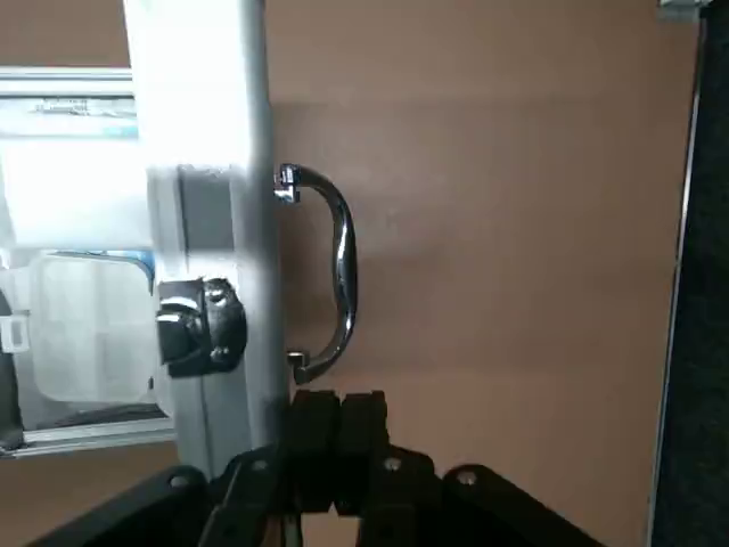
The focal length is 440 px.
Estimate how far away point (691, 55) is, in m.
0.453
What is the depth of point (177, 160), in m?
0.139
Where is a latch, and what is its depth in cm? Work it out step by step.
Position in the image: (199, 326)
Endpoints: (197, 280), (206, 374)
Apparent size = sqrt((206 - 197)^2 + (374 - 280)^2) = 94 px
Actual size: about 3.2 cm
Depth = focal length * actual size / apparent size = 440 * 3.2 / 94 = 15.0 cm
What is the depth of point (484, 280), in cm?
45.7
